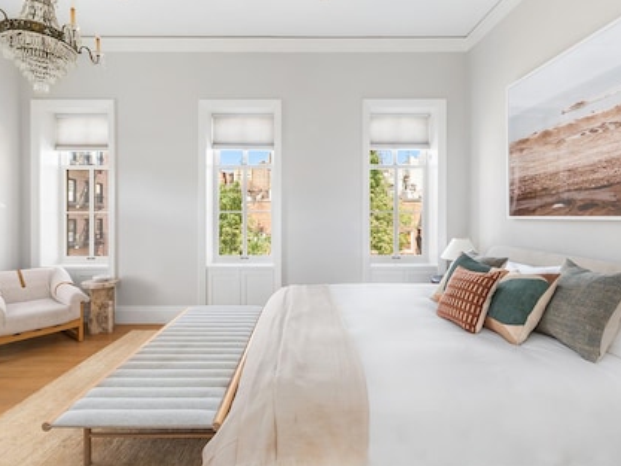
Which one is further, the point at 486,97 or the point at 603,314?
the point at 486,97

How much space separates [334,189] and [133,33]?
2706 mm

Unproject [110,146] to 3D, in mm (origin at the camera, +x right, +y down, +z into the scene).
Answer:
(-2194, -953, 3950)

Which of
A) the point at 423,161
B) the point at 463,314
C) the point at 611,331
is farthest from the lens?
the point at 423,161

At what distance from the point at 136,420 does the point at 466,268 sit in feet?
6.71

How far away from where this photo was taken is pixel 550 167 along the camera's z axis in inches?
107

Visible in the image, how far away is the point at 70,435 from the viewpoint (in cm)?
205

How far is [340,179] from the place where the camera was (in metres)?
4.09

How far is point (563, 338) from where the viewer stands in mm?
1744

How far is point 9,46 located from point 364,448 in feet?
7.85

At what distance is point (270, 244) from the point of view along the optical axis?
4.35 metres

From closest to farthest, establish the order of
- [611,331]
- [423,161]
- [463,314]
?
[611,331], [463,314], [423,161]

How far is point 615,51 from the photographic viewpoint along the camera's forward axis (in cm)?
217

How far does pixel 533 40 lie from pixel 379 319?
100 inches

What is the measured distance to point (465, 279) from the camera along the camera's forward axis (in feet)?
7.32

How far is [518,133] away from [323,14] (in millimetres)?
2050

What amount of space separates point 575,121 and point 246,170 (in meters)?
3.08

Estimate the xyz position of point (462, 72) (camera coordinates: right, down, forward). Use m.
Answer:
(1.64, -1.76, 4.07)

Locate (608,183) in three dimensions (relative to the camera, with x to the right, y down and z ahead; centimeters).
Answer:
(173, -29, 225)

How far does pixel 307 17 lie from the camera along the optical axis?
3516 millimetres

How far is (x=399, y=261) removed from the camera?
172 inches

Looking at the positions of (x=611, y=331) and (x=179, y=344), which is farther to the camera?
(x=179, y=344)

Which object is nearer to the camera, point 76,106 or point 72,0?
point 72,0
